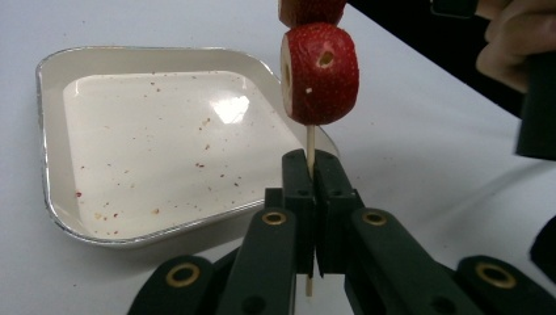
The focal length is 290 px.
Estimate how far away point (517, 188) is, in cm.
24.6
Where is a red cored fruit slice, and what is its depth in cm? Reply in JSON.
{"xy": [320, 74], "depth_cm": 7.9}
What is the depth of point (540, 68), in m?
0.103
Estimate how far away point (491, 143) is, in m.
0.293
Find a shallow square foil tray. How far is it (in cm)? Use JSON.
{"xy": [55, 210], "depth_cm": 10.8}
